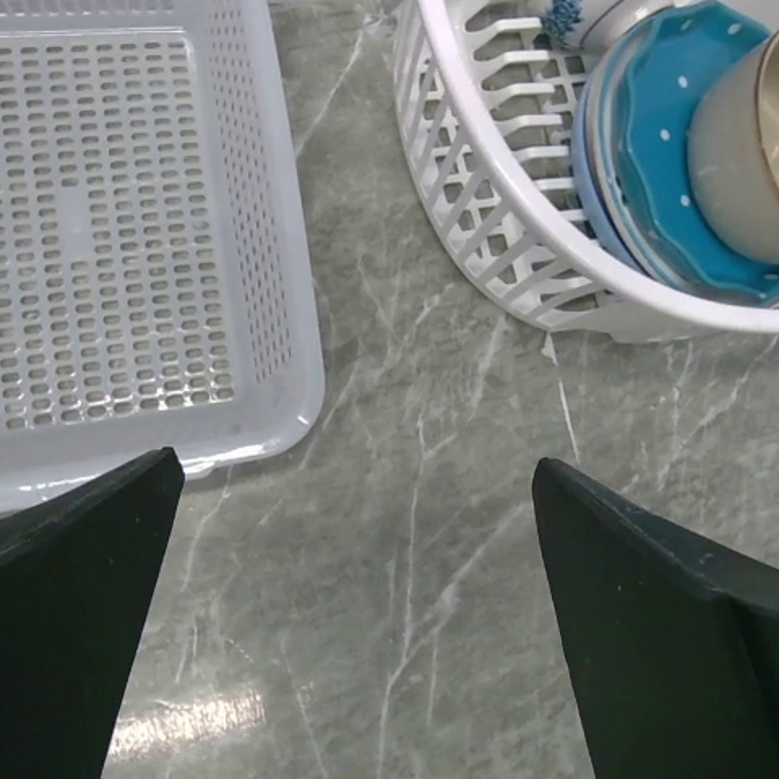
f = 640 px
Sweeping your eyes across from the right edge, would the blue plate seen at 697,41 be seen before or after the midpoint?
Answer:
Before.
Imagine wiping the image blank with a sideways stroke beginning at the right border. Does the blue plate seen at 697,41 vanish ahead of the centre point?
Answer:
Yes.
